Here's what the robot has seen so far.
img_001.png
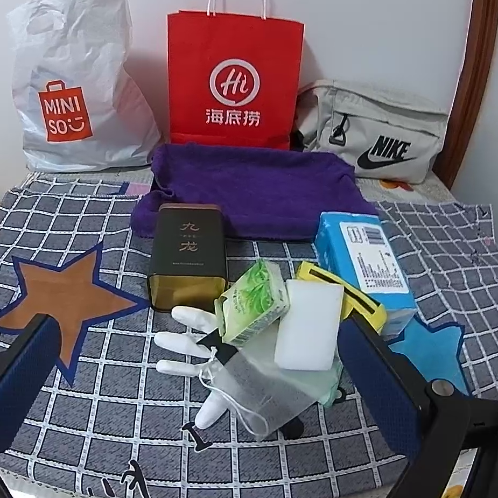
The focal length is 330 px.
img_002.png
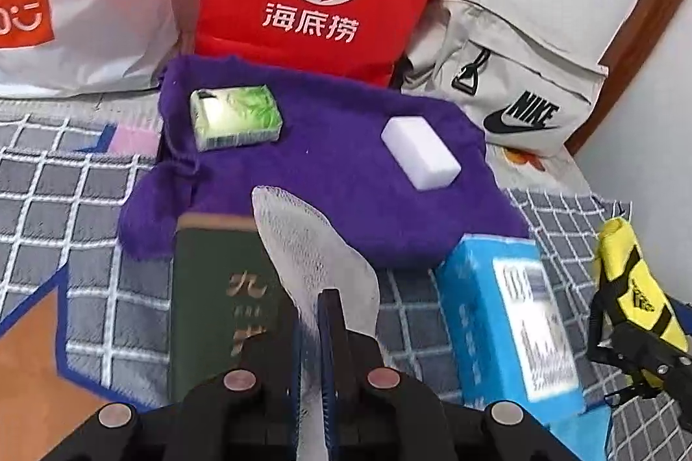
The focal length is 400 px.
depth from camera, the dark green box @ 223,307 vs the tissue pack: closer
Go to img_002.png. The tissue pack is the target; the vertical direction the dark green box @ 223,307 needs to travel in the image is up.
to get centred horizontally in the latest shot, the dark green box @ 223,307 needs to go right.
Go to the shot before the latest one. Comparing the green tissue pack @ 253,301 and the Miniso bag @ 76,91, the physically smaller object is the green tissue pack.
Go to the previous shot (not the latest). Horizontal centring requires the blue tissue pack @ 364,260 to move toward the left.
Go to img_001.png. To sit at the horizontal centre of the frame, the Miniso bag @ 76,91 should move right.
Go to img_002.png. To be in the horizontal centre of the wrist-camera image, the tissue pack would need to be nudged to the right.
